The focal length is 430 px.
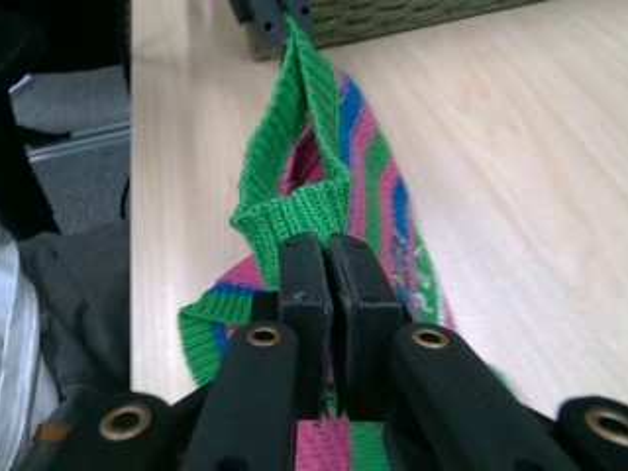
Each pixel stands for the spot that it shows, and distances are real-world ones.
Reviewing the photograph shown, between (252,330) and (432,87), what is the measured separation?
29.5 cm

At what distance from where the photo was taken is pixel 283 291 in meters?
0.079

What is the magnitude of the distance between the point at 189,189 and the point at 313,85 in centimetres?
14.2

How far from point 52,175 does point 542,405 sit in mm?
1441

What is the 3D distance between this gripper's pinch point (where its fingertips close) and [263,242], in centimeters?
2.9

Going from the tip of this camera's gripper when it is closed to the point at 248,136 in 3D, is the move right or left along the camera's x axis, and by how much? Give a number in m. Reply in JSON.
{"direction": "left", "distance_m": 0.047}

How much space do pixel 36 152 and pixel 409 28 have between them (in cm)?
138.2

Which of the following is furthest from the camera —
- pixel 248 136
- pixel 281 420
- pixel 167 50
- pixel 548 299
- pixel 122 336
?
pixel 167 50

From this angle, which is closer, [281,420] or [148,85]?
[281,420]

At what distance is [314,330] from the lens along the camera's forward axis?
2.99 inches

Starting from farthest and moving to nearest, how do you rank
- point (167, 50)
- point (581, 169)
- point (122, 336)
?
point (167, 50)
point (122, 336)
point (581, 169)

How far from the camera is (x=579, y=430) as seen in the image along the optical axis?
0.180 ft

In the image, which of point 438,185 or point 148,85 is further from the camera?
point 148,85

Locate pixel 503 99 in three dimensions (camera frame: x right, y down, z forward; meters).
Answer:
(0.131, -0.095, 0.307)

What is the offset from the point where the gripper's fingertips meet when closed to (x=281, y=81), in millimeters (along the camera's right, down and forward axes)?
(-12, -67, 54)

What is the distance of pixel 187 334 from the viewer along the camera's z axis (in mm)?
217

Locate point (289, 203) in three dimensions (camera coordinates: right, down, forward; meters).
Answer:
(-0.008, -0.010, 0.133)

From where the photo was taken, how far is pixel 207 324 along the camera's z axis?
218 millimetres

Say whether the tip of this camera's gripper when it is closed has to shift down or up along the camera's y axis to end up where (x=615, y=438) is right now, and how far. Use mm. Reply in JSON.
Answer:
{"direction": "down", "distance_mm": 18}

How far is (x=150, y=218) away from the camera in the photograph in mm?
266

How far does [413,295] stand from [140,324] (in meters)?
0.146

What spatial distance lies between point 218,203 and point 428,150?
0.462 feet

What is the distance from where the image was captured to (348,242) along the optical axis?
0.103m

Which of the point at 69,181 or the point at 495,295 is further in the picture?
the point at 69,181

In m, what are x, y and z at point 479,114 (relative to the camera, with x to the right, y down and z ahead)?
(0.112, -0.082, 0.300)

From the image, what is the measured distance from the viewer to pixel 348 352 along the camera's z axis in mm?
77

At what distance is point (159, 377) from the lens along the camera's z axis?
21.1 centimetres
